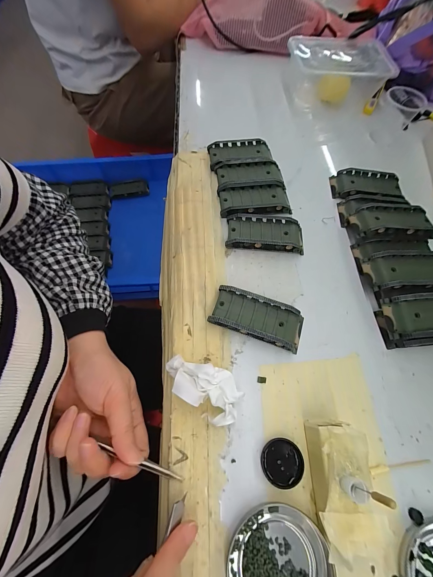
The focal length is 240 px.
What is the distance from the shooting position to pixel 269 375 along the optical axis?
244 millimetres

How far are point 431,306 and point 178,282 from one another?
0.269 m

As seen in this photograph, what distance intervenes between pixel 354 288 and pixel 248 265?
13.0 cm

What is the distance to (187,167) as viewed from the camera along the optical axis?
1.182 feet

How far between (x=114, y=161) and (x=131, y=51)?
29.0cm

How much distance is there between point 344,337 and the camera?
0.265m

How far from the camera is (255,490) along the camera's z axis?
0.673ft

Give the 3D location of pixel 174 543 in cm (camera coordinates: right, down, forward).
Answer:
(-2.9, 18.0, 17.1)

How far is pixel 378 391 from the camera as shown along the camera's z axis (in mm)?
245

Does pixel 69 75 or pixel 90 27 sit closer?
pixel 90 27

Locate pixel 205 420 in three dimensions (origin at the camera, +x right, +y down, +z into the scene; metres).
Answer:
(-0.010, 0.122, 0.225)

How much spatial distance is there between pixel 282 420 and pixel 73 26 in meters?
0.893

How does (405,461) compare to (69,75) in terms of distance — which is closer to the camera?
(405,461)

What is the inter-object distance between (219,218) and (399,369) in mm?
267

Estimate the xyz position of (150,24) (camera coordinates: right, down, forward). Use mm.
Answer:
(-146, -584, 533)

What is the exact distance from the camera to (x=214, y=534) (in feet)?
0.633

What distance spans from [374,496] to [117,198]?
2.309 ft

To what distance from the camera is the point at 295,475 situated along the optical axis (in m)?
0.210

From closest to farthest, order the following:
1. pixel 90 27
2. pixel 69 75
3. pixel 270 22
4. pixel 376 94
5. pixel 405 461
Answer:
pixel 405 461 → pixel 376 94 → pixel 270 22 → pixel 90 27 → pixel 69 75

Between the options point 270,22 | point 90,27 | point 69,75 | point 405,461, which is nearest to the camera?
point 405,461

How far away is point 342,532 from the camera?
0.563ft

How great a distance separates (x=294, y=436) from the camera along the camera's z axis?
0.733ft
